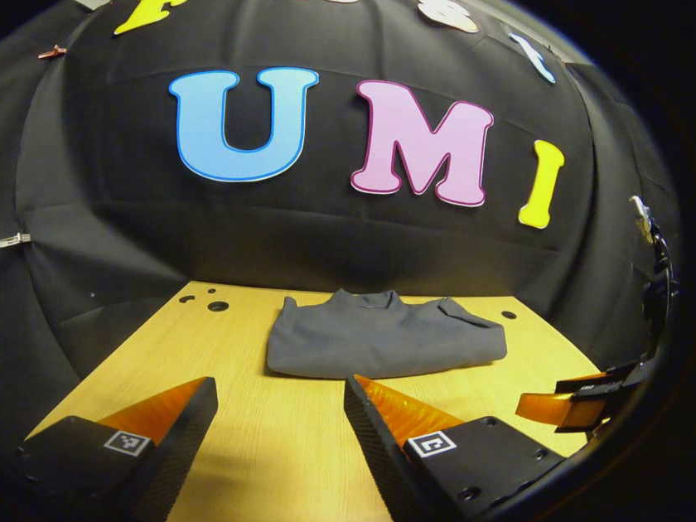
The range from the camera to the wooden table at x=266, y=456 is 23 centimeters.
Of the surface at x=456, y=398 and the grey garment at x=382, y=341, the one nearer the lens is the surface at x=456, y=398.
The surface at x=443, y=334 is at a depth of 53 centimeters.
